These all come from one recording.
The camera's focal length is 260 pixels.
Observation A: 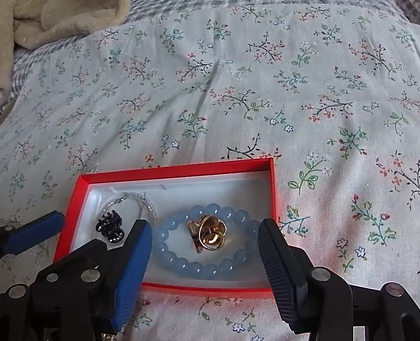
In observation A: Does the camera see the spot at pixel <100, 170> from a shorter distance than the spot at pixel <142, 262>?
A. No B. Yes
A. No
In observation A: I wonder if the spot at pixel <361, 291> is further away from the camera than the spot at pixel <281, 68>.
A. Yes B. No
B. No
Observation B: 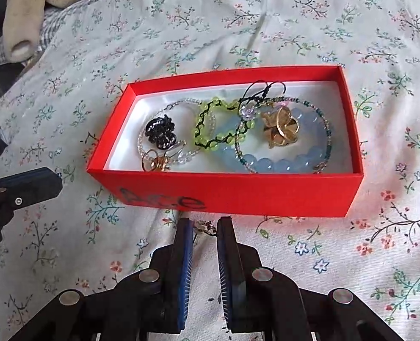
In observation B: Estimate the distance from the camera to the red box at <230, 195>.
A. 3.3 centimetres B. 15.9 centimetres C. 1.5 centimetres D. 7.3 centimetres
B. 15.9 centimetres
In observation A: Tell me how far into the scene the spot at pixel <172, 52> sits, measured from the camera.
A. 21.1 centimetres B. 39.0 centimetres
B. 39.0 centimetres
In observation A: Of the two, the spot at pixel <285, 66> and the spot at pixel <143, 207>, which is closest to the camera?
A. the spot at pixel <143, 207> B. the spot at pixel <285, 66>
A. the spot at pixel <143, 207>
